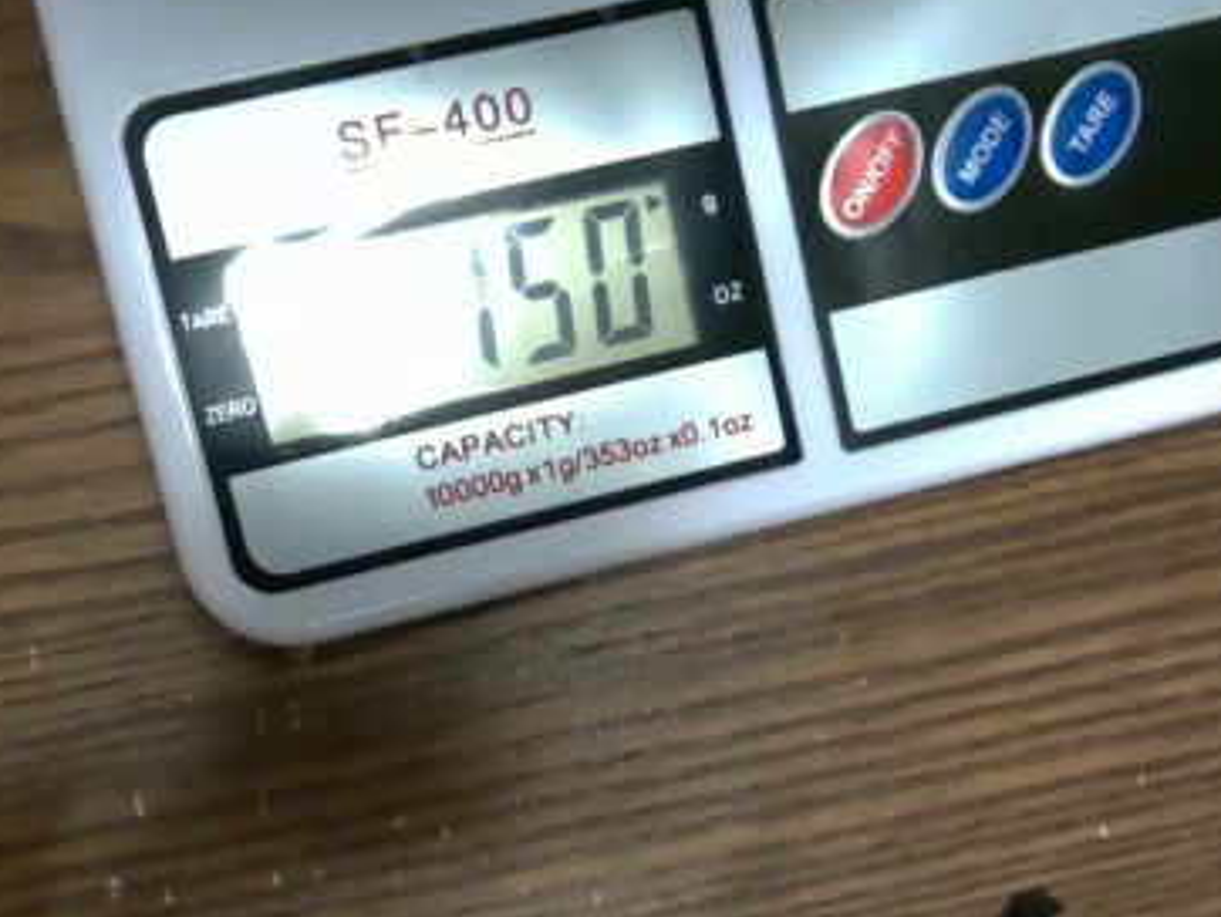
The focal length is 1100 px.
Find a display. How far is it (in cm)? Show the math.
Pixel: (457, 311)
Opposite edges: (246, 350), (685, 276)
Size in pixels = √((685 − 246)² + (350 − 276)²) = 445 px
Actual size ≈ 5.2 cm
Depth = focal length × actual size ÷ size in pixels = 1100 × 5.2 ÷ 445 = 12.9 cm
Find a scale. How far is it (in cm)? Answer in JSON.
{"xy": [622, 268], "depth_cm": 12.8}
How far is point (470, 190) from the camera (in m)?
0.125
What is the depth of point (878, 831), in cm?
14.6
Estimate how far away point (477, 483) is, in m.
0.127
